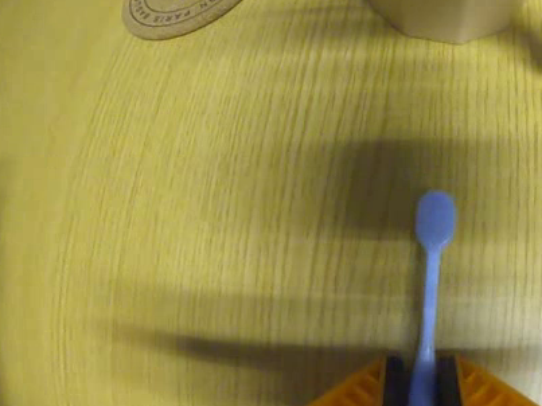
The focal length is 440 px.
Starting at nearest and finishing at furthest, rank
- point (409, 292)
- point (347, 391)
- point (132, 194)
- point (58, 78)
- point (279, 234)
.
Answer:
point (347, 391) < point (409, 292) < point (279, 234) < point (132, 194) < point (58, 78)

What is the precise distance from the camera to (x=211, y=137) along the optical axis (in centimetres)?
19.0

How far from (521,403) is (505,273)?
2.29 inches

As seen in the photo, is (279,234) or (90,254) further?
(90,254)

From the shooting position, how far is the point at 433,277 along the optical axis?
0.14 m

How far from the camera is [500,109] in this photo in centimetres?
14.9

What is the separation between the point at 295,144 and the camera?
0.17 meters

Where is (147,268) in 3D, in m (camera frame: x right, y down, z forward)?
(-0.056, 0.032, 0.186)

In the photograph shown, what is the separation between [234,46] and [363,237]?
12.2 cm

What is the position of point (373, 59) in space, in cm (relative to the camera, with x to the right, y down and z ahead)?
(4.1, -7.0, 17.4)

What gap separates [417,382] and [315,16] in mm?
183

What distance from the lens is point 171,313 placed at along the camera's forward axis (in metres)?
0.18

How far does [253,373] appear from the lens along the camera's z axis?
0.525 ft

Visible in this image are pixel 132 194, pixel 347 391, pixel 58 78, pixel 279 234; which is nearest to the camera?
pixel 347 391

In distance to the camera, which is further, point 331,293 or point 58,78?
point 58,78

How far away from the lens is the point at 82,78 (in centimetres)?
23.4

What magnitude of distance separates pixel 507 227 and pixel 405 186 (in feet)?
0.14

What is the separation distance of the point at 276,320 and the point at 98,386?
0.11 metres

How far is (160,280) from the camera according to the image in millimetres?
182

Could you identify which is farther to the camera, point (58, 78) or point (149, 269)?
point (58, 78)

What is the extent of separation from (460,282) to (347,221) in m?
0.05

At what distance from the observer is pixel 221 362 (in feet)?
0.54

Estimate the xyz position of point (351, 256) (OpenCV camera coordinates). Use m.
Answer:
(0.029, 0.022, 0.157)
